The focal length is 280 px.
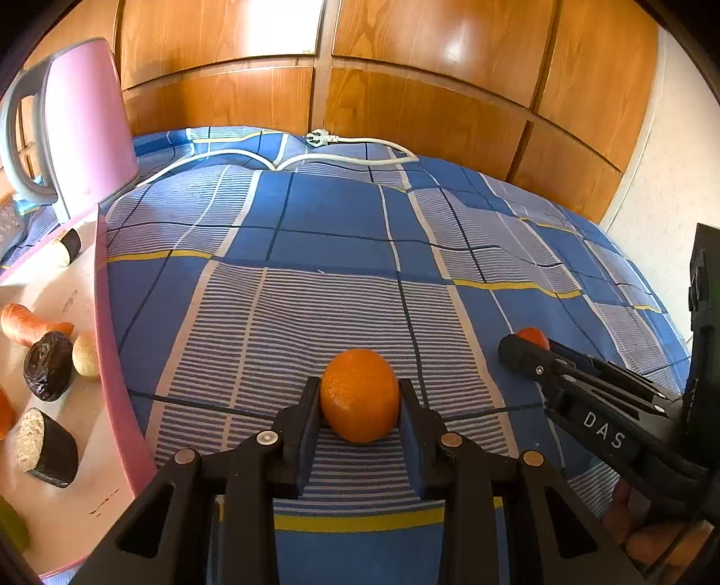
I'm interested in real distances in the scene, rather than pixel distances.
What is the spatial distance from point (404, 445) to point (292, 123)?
460 millimetres

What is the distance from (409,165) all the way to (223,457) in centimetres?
37.6

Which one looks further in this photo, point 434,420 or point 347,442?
point 347,442

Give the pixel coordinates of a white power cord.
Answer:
(361, 159)

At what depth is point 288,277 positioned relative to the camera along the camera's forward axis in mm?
177

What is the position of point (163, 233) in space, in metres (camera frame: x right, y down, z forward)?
(-0.167, -0.069, 0.187)

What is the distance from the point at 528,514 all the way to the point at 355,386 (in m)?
0.075

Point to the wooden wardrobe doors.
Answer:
(428, 67)

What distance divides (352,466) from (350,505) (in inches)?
0.68

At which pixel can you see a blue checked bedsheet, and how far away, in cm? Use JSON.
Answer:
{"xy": [324, 224], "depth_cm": 22.7}

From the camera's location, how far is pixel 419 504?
0.094 metres

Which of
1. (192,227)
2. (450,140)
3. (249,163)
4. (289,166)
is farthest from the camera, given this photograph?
(450,140)

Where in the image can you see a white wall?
(665, 157)

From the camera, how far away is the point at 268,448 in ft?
0.236

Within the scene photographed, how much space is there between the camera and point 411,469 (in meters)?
0.076

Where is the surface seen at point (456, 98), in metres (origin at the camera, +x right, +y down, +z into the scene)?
(0.166, -0.358, 0.335)

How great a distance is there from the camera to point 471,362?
0.151 meters

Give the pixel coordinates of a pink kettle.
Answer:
(85, 121)

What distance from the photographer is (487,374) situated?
146 mm

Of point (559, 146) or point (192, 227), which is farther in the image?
point (559, 146)

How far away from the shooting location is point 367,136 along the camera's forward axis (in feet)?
1.272

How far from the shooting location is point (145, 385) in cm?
10.6
